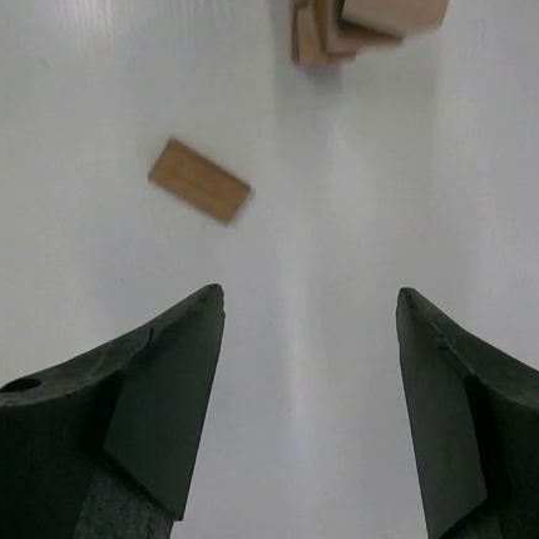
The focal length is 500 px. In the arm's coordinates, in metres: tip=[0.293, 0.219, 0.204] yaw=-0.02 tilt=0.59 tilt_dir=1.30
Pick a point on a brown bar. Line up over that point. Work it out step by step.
Brown bar: at (183, 172)
Going straight down, the gripper lands at: (274, 175)
Gap right in the image ~ -0.057 m
Gap up in the image ~ 0.007 m
Image right, in the arm's axes = (cos(yaw), sin(yaw)) = (cos(-0.02), sin(-0.02)) = (1.000, -0.020)
Image up, in the arm's axes = (-sin(yaw), cos(yaw)) = (0.020, 1.000)
Move = gap right * image right + gap up * image up = -0.057 * (1.000, -0.020) + 0.007 * (0.020, 1.000) = (-0.057, 0.008) m
Goal = tip + move = (0.293, 0.219) + (-0.057, 0.008) = (0.236, 0.227) m
Distance to move = sqrt((-0.057)**2 + 0.008**2) = 0.058 m
Lined up before the move (within 0.02 m)? 0.058 >= 0.02, so no
